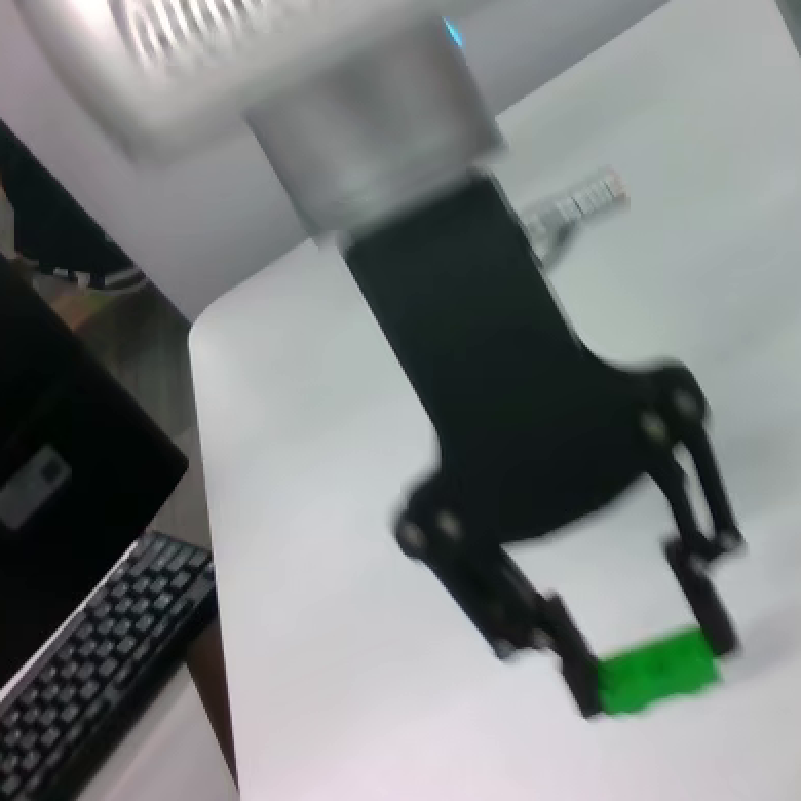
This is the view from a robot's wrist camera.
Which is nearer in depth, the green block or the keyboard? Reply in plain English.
Pretty sure it's the green block.
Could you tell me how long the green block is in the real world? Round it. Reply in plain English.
Around 0.04 meters long.
